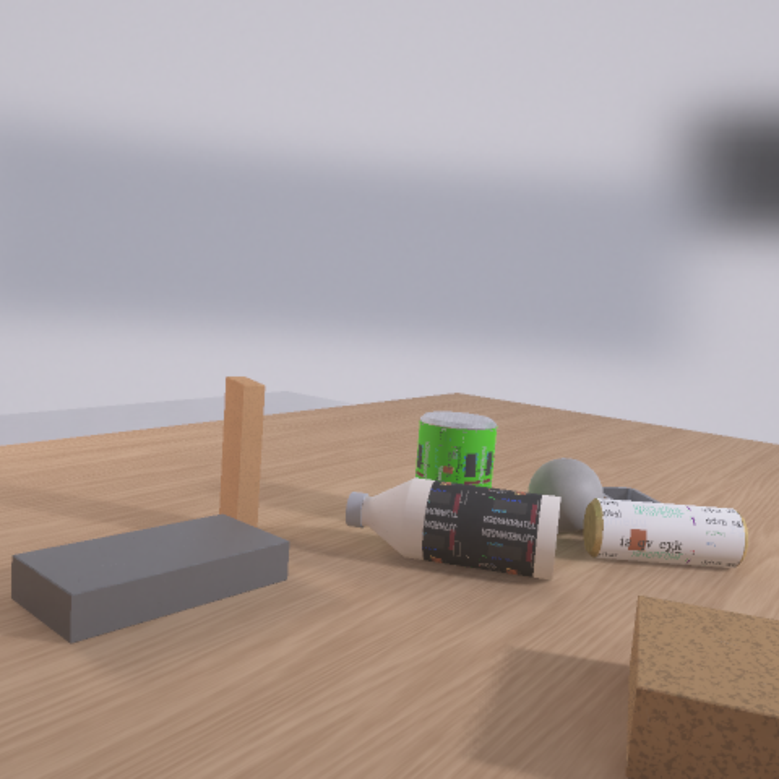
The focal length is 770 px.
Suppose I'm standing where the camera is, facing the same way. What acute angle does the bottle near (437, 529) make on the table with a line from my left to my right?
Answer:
about 14°
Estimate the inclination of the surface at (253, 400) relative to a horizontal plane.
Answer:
about 90°
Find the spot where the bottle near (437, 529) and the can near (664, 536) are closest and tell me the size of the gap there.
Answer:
about 1.5 inches
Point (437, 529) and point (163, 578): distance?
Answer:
about 8.7 inches
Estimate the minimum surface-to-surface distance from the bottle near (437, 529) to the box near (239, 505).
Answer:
about 3.0 inches
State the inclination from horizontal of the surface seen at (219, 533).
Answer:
about 0°
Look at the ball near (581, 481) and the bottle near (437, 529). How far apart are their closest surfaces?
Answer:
about 2.8 inches
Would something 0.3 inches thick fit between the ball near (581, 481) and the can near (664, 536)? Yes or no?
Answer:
yes
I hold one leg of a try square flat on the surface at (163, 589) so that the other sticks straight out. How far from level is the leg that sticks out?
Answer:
about 0°
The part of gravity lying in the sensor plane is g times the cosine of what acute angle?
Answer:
about 7°
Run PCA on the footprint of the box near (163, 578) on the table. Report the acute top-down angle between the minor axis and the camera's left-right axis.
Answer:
about 42°
